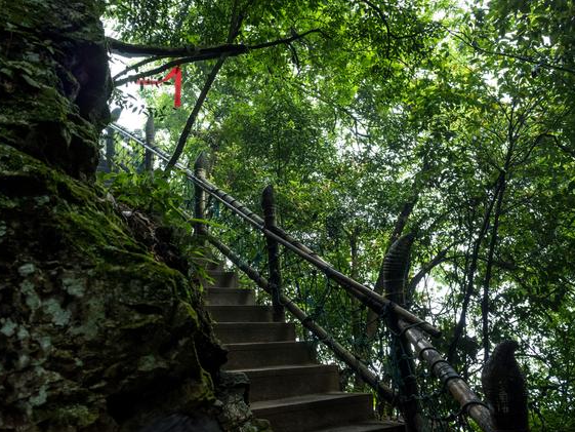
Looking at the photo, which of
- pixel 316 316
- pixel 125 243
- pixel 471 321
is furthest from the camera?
pixel 471 321

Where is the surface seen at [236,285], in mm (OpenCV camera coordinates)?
(-600, 818, 5177)

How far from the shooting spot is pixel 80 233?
1.62m

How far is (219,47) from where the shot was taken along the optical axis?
11.8 ft

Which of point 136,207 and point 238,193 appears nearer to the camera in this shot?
point 136,207

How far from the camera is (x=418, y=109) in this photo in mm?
5363

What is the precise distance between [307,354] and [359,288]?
3.81ft

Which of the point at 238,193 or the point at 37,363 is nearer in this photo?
the point at 37,363

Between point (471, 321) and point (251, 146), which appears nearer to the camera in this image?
point (471, 321)

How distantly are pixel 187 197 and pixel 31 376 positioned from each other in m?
5.23

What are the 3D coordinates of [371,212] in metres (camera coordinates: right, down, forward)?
(1.53, -0.06, 7.94)

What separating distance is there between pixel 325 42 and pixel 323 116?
10.2ft

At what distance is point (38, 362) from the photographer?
4.30ft

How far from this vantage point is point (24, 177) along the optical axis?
5.14ft

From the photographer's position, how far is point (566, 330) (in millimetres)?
5390

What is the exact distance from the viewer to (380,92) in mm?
7052

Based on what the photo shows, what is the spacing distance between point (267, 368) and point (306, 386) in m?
0.38

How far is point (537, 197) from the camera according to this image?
5396 mm

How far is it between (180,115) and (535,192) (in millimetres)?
11698

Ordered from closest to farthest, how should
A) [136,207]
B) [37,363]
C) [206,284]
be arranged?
[37,363] → [136,207] → [206,284]

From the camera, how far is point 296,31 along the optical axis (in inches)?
256

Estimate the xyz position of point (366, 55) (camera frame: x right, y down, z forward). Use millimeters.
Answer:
(1139, -2305, 6302)

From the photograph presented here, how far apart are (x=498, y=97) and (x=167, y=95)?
1300 centimetres
